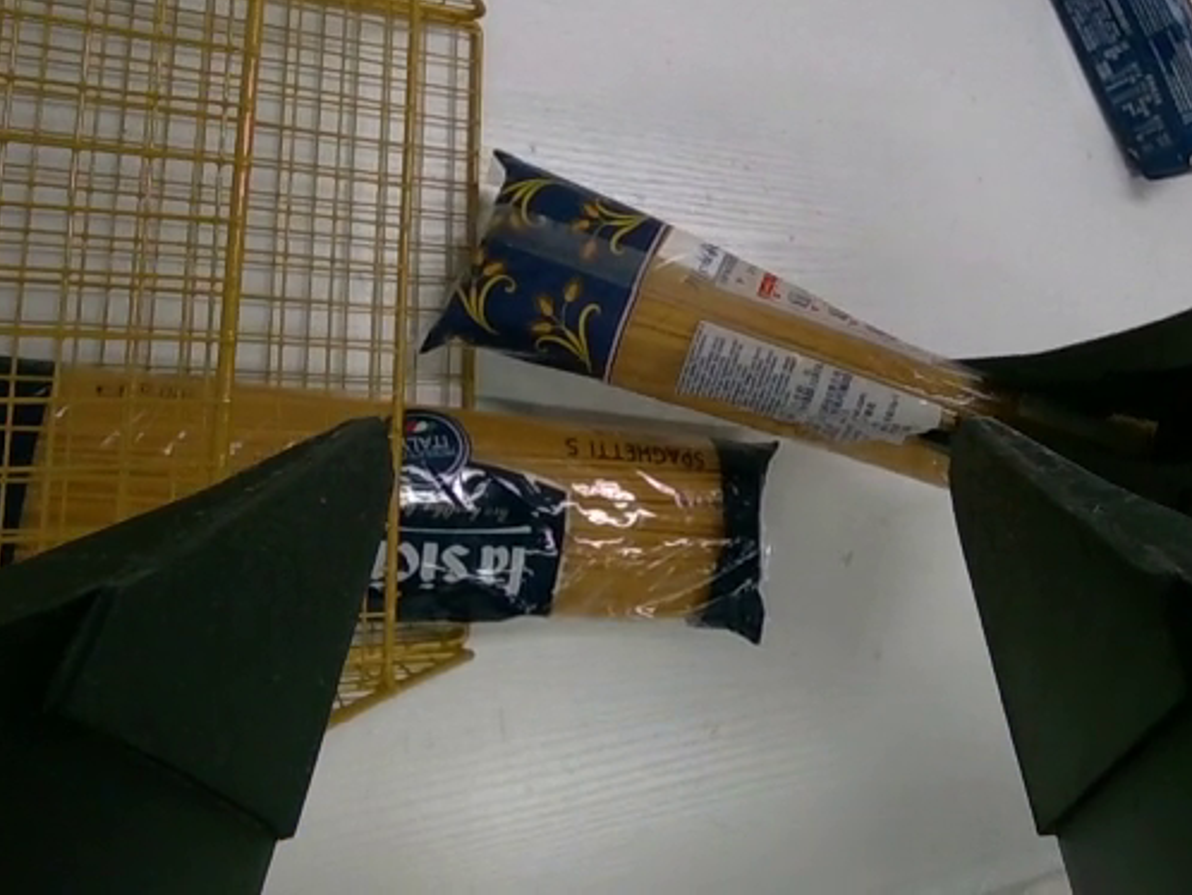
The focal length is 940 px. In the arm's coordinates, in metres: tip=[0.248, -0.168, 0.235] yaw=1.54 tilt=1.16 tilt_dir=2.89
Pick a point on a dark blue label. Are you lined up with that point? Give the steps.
Dark blue label: at (479, 553)
Going straight down, the gripper lands at: (443, 493)
Gap right in the picture ~ 0.014 m
Gap up in the picture ~ -0.021 m
Picture right, in the arm's axes = (cos(yaw), sin(yaw)) = (cos(1.54), sin(1.54)) = (0.031, 1.000)
Picture up, in the arm's axes = (-sin(yaw), cos(yaw)) = (-1.000, 0.031)
Move = gap right * picture right + gap up * picture up = 0.014 * (0.031, 1.000) + (-0.021) * (-1.000, 0.031) = (0.021, 0.013) m
New position = tip + move = (0.248, -0.168) + (0.021, 0.013) = (0.269, -0.155) m
Distance to move = sqrt(0.021**2 + 0.013**2) = 0.025 m
Lined up (within 0.02 m)? 0.025 >= 0.02, so no
